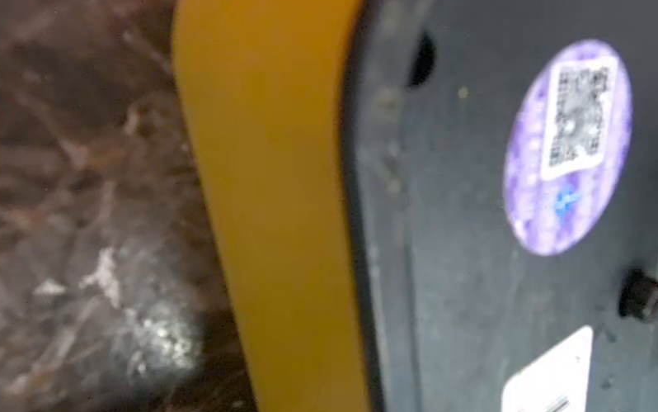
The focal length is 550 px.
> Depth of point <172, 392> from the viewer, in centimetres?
8.5 centimetres from the camera.
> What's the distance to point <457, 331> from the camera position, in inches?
I'd estimate 2.4 inches.
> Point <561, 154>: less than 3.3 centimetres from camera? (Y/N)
N
